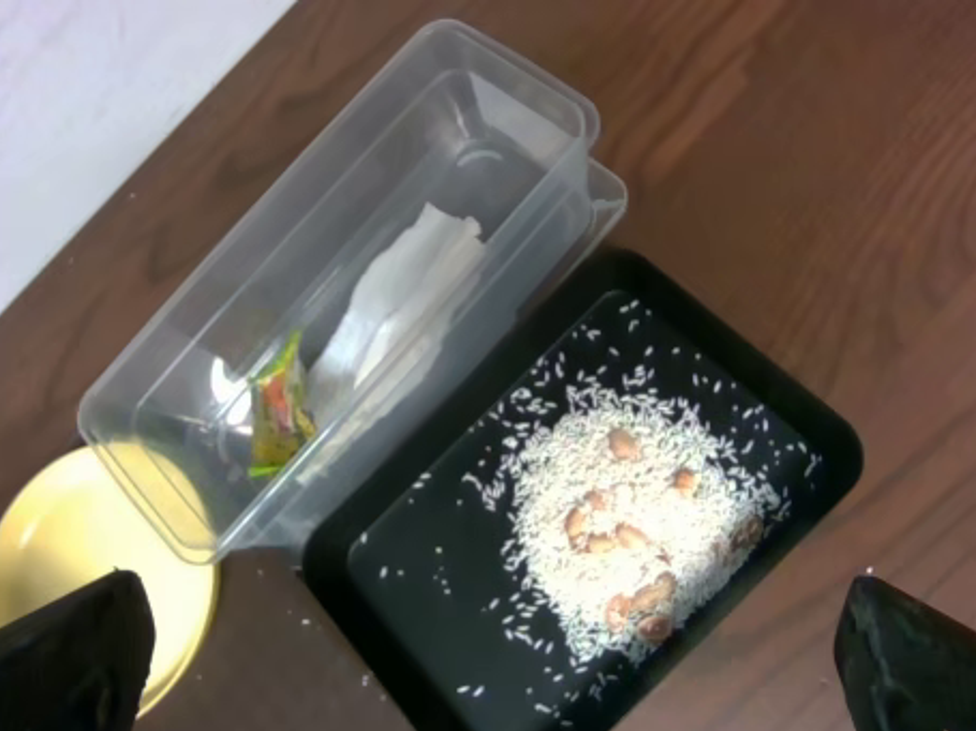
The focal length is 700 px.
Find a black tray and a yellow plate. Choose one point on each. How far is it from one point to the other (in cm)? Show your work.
Black tray: pixel (412, 526), depth ≈ 42.9 cm
Yellow plate: pixel (74, 532), depth ≈ 48.6 cm
Gap in the image plane ≈ 24.5 cm
Depth gap = 48.6 - 42.9 = 5.7 cm
Distance = sqrt(gap in the image plane^2 + depth gap^2) = sqrt(24.5^2 + 5.7^2) = 25.2 cm
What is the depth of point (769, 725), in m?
0.356
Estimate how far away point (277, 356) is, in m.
0.462
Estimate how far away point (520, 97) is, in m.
0.405
